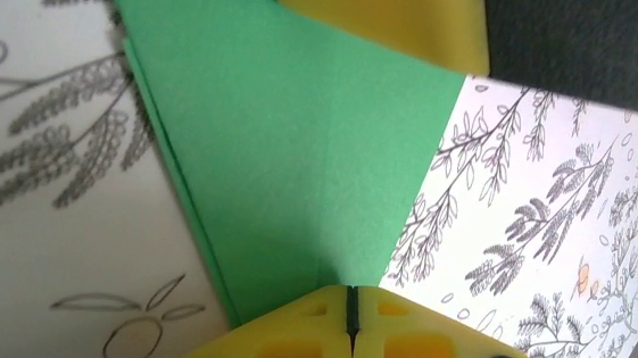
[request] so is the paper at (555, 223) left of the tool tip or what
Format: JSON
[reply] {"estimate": false}
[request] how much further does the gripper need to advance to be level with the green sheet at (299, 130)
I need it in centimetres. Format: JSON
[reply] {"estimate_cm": 0.5}
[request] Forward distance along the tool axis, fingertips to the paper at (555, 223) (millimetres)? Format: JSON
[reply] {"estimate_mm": 66}
